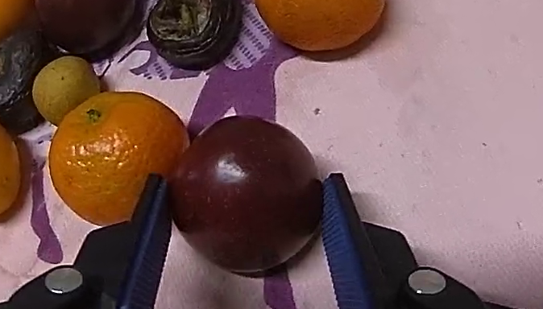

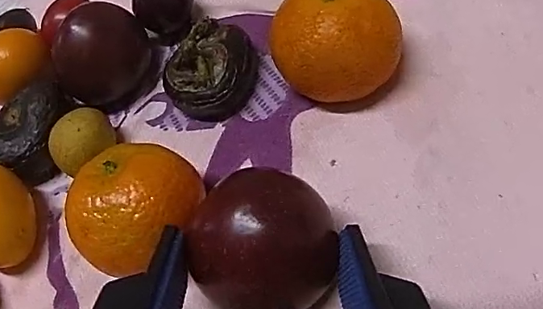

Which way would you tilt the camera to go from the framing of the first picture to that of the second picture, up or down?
up
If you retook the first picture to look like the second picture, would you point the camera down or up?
up
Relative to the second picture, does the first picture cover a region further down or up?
down
